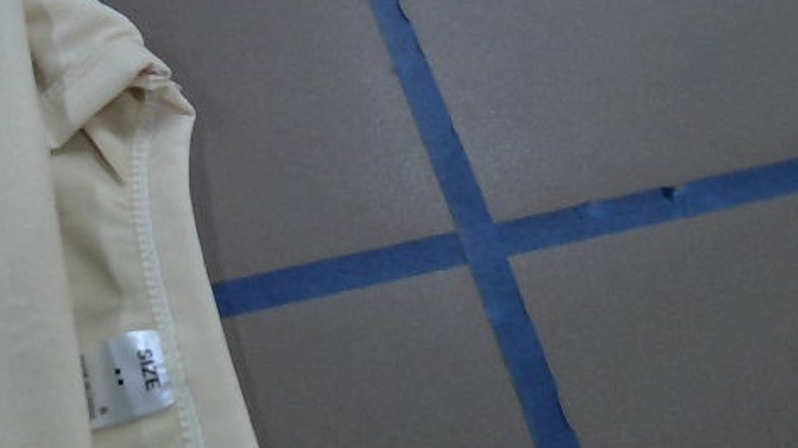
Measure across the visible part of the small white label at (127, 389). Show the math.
Real span ~ 2.1 cm
Edges: (117, 336), (133, 420)
Span in pixels = sqrt((133 - 117)**2 + (420 - 336)**2) = 86 px
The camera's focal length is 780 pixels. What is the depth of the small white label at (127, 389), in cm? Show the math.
Distance = focal length * real span / span in pixels = 780 * 2.1 / 86 = 19.0 cm
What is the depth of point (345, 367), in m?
0.19
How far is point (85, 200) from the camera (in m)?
0.21
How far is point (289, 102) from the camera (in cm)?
22.4
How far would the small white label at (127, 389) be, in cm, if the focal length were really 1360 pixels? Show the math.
Distance = focal length * real span / span in pixels = 1360 * 2.1 / 86 = 33.2 cm
